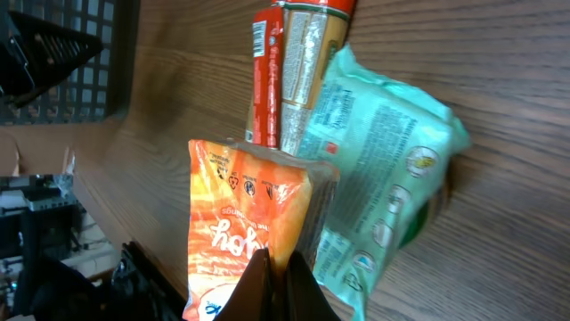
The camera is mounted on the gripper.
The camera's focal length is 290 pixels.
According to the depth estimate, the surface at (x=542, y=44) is 6.8 in from the camera.
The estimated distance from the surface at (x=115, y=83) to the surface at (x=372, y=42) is 18.3 in.
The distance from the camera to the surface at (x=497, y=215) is 7.5 in.
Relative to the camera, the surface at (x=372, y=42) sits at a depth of 9.5 in.
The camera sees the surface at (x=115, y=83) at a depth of 20.2 in.
